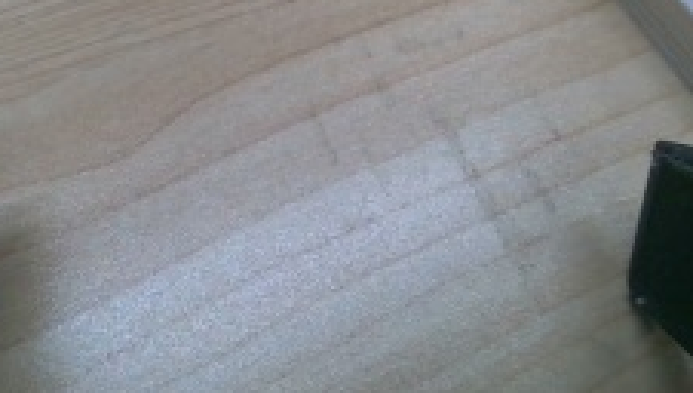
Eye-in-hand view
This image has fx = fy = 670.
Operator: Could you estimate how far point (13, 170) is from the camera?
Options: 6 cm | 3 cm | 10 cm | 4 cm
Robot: 10 cm
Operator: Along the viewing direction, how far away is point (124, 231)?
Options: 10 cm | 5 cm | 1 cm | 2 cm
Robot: 10 cm
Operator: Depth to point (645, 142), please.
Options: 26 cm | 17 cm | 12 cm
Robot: 12 cm
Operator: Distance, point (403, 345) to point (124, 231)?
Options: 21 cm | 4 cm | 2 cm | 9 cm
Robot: 4 cm
